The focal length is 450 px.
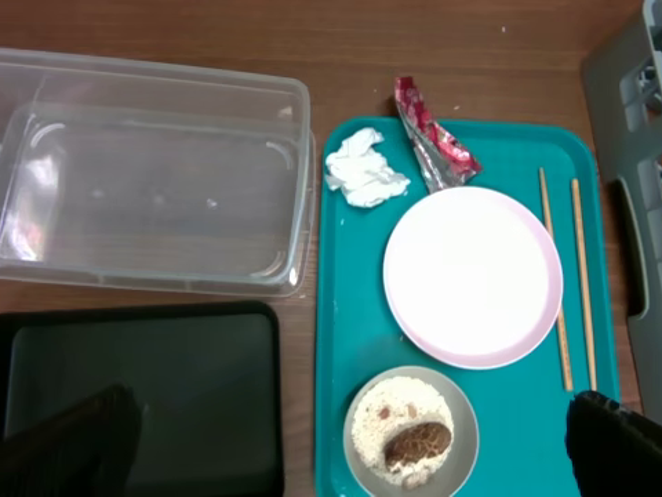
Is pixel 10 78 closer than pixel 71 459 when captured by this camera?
No

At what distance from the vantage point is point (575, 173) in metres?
0.495

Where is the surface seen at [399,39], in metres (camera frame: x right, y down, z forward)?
(0.082, -0.250, 0.531)

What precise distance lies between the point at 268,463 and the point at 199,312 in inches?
6.21

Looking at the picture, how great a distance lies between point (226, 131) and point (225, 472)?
1.125 ft

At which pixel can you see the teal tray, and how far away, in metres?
(341, 361), 0.447 metres

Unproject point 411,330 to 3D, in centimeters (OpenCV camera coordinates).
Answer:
(8.1, 8.2, 44.4)

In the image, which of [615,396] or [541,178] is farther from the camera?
[541,178]

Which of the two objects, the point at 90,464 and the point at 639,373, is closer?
the point at 90,464

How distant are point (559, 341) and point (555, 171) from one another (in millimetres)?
190

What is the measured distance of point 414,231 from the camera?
1.511ft

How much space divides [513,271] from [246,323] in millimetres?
282

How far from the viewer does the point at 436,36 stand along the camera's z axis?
53.3 cm

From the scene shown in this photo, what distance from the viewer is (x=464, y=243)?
1.543 ft

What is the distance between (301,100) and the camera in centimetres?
40.3

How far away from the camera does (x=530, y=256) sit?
0.464 metres

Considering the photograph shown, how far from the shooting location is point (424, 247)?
0.466 meters

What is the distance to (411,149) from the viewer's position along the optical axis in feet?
1.623
